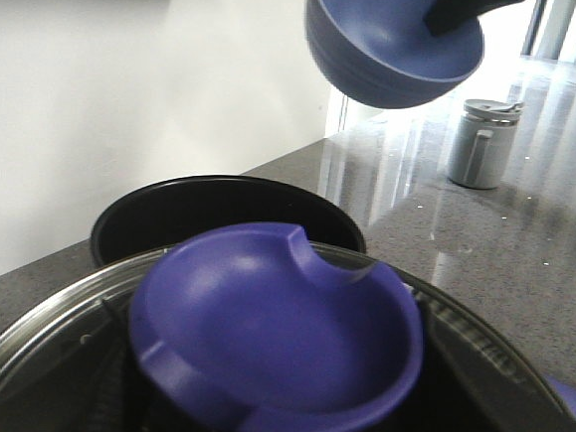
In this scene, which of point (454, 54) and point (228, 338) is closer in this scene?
point (228, 338)

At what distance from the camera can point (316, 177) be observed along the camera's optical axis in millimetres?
760

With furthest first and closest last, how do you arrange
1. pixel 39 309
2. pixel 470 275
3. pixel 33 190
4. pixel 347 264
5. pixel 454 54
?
pixel 470 275
pixel 33 190
pixel 454 54
pixel 347 264
pixel 39 309

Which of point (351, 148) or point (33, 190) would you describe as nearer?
point (33, 190)

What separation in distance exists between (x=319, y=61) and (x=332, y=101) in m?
0.531

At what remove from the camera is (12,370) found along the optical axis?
0.078 metres

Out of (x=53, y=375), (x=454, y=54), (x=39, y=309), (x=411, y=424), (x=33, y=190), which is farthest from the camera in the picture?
(x=33, y=190)

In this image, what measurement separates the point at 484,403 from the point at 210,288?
2.51 inches

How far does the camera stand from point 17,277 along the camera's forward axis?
474mm

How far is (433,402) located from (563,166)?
940 millimetres

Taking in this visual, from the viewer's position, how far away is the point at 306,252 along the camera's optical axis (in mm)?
130

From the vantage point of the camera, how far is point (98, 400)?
3.65 inches

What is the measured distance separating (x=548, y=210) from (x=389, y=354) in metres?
0.721

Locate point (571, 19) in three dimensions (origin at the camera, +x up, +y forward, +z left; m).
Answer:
(0.857, 2.135, -1.232)

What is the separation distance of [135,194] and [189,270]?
0.794ft

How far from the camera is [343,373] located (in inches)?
4.21

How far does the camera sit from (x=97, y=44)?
0.463 metres

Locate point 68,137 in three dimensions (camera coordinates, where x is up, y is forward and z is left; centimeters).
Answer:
(7.7, 47.4, 21.4)

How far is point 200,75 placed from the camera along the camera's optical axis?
1.941 ft

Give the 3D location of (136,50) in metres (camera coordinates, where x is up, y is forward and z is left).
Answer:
(0.173, 0.502, 0.157)

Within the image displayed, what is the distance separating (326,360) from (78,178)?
457 millimetres

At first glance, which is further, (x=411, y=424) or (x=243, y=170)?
(x=243, y=170)

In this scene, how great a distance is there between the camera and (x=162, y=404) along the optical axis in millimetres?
101
